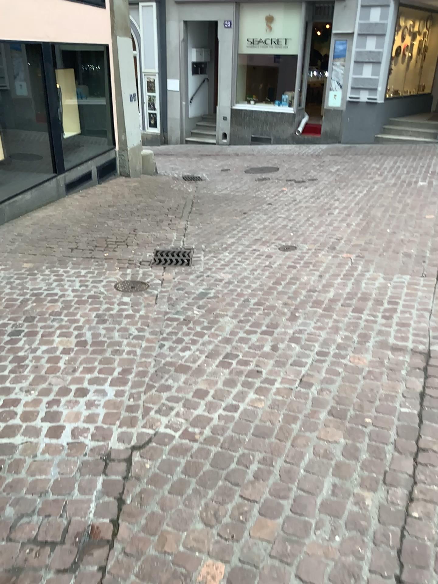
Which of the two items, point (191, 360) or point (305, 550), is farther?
point (191, 360)

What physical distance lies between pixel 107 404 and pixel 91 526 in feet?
2.54

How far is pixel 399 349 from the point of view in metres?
2.93

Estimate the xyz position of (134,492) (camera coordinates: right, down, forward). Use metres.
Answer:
(-0.34, 0.85, 1.99)

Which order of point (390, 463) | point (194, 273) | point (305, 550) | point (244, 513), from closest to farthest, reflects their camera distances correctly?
1. point (305, 550)
2. point (244, 513)
3. point (390, 463)
4. point (194, 273)

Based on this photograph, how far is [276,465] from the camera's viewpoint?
2.08 m

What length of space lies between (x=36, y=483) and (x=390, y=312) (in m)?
2.48

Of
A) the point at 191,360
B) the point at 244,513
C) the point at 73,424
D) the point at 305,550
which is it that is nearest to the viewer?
the point at 305,550

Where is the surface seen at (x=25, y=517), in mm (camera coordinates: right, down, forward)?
(-739, 890, 1862)

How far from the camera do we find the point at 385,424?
2289 mm

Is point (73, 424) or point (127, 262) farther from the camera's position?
point (127, 262)

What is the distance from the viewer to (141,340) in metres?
3.17

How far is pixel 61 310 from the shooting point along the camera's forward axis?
3.55m

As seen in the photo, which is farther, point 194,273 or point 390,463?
point 194,273

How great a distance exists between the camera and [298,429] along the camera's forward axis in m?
2.29

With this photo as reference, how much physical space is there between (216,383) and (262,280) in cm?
159

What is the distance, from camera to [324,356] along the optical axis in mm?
2908

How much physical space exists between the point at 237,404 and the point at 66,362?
1087mm

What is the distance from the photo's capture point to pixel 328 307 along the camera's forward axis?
3531mm

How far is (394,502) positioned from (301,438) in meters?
0.49

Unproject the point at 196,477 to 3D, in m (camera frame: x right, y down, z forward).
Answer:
(-0.09, 0.81, 2.05)

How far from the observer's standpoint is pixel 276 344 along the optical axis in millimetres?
3066

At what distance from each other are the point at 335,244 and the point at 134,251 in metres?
2.03
